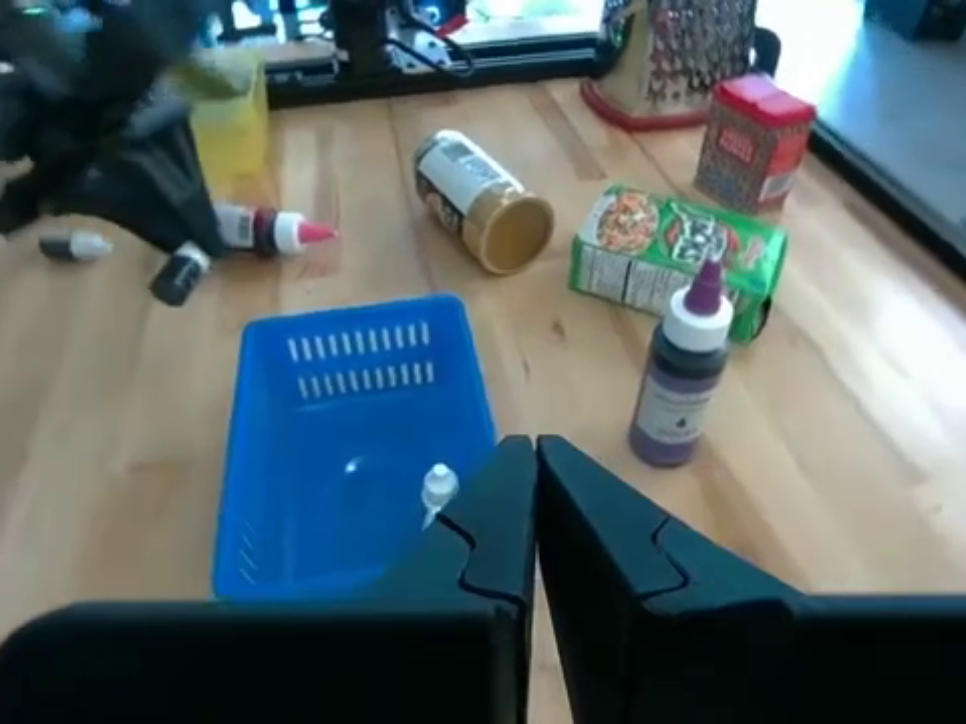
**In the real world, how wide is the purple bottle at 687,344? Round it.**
~3 centimetres.

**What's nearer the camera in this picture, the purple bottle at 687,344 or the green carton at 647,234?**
The purple bottle.

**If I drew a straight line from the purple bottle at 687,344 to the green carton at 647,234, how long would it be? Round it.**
~15 centimetres.

